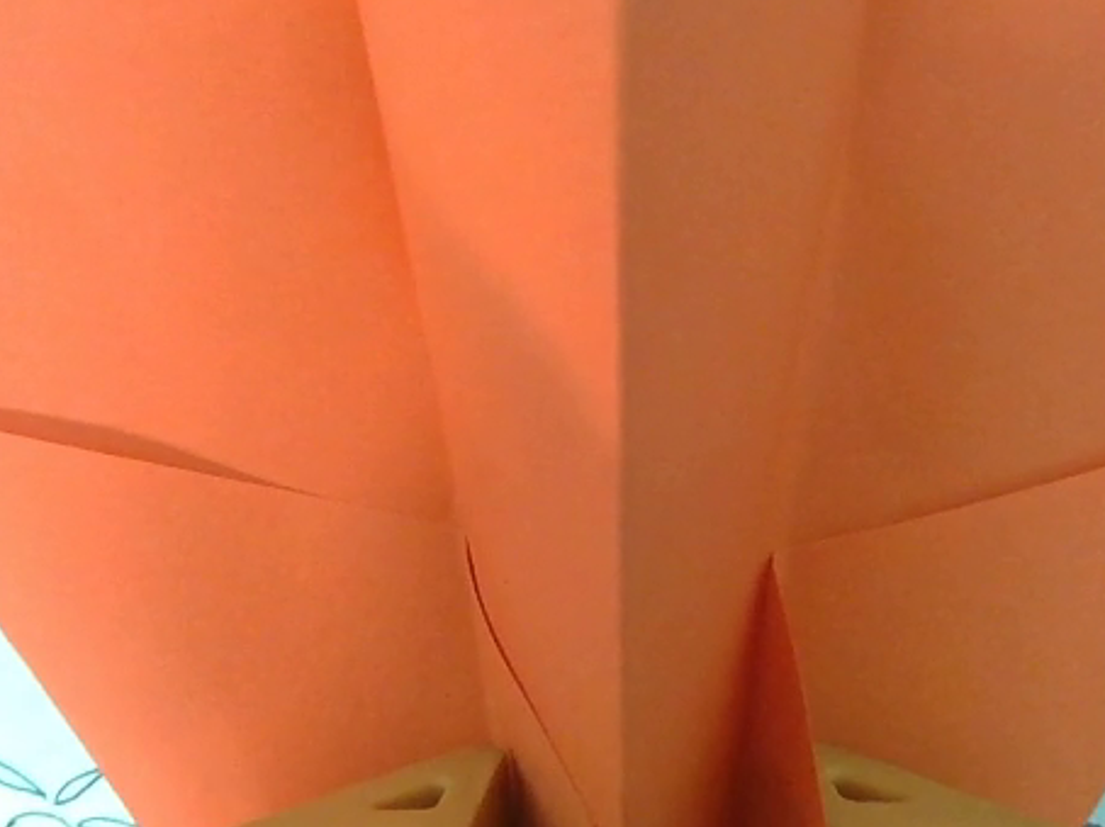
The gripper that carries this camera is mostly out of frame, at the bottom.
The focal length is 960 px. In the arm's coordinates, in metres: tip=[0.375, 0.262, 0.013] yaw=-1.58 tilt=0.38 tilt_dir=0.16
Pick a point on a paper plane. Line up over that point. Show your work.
Paper plane: at (631, 351)
Spot straight below the gripper: (638, 795)
Gap right in the image ≈ 0.002 m
Gap up in the image ≈ 0.042 m
Image right, in the arm's axes = (cos(yaw), sin(yaw)) = (cos(-1.58), sin(-1.58)) = (-0.009, -1.000)
Image up, in the arm's axes = (-sin(yaw), cos(yaw)) = (1.000, -0.009)
Move = gap right * image right + gap up * image up = 0.002 * (-0.009, -1.000) + 0.042 * (1.000, -0.009) = (0.042, -0.002) m
Target = tip + move = (0.375, 0.262) + (0.042, -0.002) = (0.417, 0.260) m
Length of the move = sqrt(0.042^2 + (-0.002)^2) = 0.042 m
Lined up already (within 0.02 m)? 0.042 >= 0.02, so no
